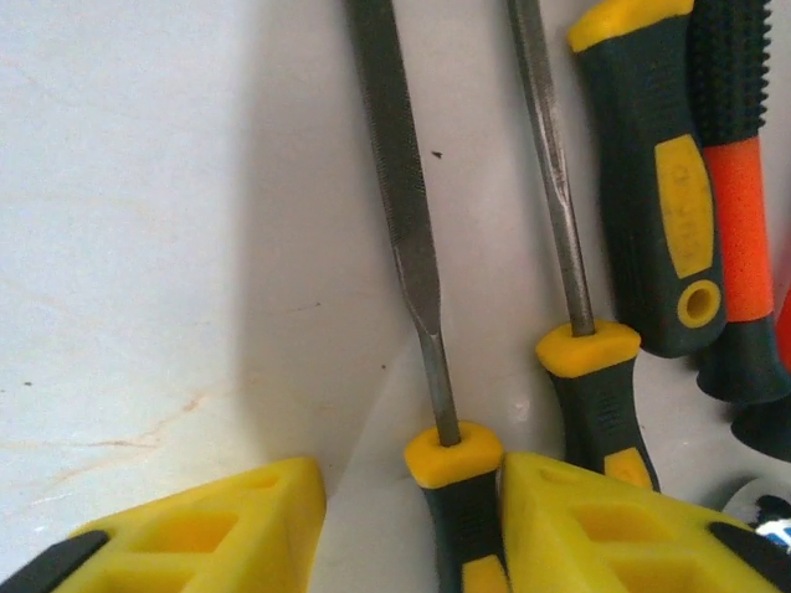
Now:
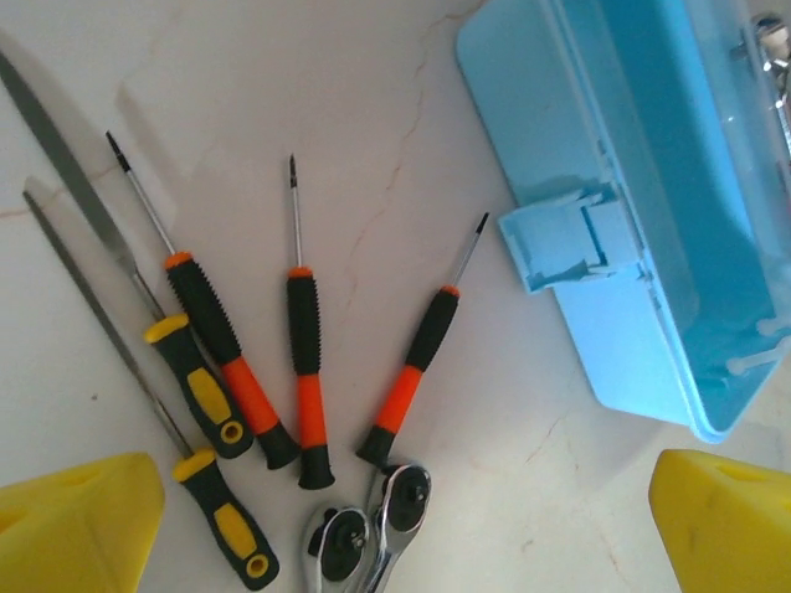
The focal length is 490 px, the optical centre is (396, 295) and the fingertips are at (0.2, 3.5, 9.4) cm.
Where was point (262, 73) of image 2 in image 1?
out of view
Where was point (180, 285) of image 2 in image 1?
out of view
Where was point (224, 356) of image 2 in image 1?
[724, 127]
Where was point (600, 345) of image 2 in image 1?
out of view
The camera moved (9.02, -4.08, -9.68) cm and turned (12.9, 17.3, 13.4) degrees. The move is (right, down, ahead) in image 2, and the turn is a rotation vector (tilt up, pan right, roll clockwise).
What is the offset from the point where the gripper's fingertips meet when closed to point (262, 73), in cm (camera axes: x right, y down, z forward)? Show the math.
Same point in image 1: out of view, so can't triangulate
Depth by eye ≈ 21.3 cm
Right of the camera ≈ -5.9 cm
Down from the camera ≈ -9.8 cm
Offset = (right, down, depth) − fingertips = (-5.9, -9.8, 21.3) − (0.2, 3.5, 9.4) = (-6.1, -13.3, 11.9) cm
Between the fingers? no
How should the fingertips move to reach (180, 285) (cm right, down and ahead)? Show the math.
Same point in image 1: out of view, so can't triangulate
Depth by eye ≈ 18.6 cm
Right of the camera = (x − centre x) × depth ÷ focal length = (180 − 396) × 18.6 ÷ 490 = -8.2 cm
Down from the camera = (y − centre y) × depth ÷ focal length = (285 − 295) × 18.6 ÷ 490 = -0.4 cm
Offset = (right, down, depth) − fingertips = (-8.2, -0.4, 18.6) − (0.2, 3.5, 9.4) = (-8.4, -3.9, 9.2) cm
Between the fingers? no
